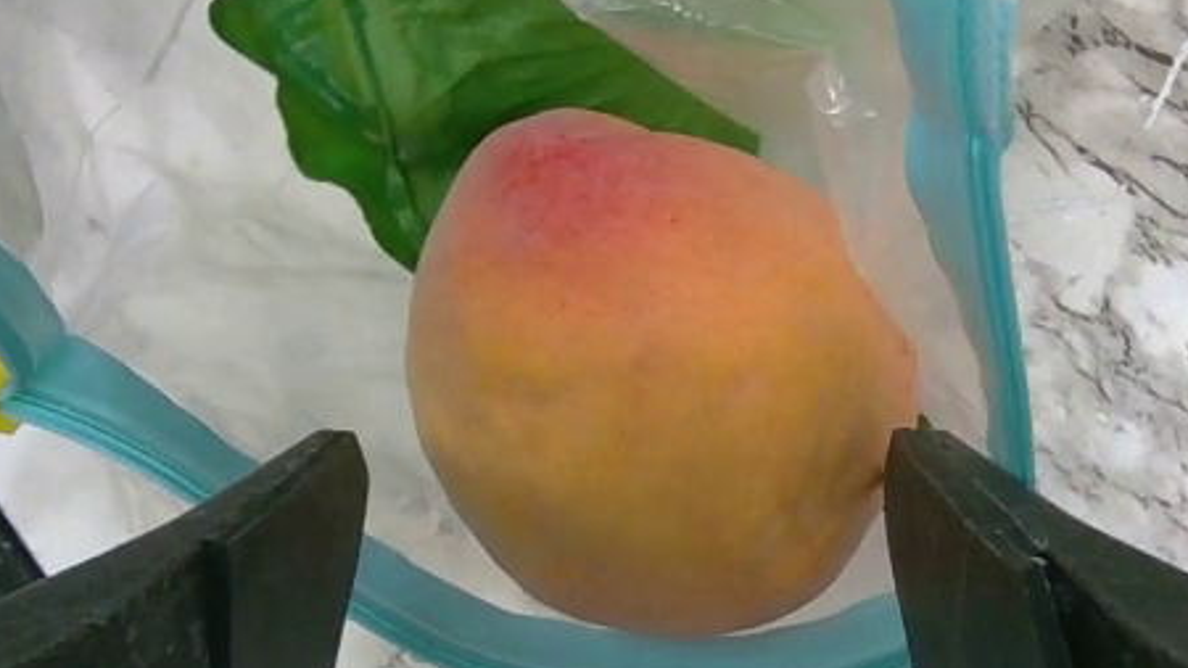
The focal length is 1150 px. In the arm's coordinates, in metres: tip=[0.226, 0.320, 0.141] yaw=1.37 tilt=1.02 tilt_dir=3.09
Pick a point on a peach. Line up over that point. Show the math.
Peach: at (658, 349)
Spot straight below the gripper: (626, 452)
Offset right in the picture ≈ 0.008 m
Offset up in the picture ≈ 0.011 m
Picture right, in the arm's axes = (cos(yaw), sin(yaw)) = (cos(1.37), sin(1.37)) = (0.199, 0.980)
Picture up, in the arm's axes = (-sin(yaw), cos(yaw)) = (-0.980, 0.199)
Move = offset right × picture right + offset up × picture up = 0.008 × (0.199, 0.980) + 0.011 × (-0.980, 0.199) = (-0.009, 0.010) m
Goal = tip + move = (0.226, 0.320) + (-0.009, 0.010) = (0.217, 0.330) m
Distance to move = √((-0.009)² + 0.010²) = 0.013 m
Lined up already (within 0.02 m)? 0.013 < 0.02, so yes
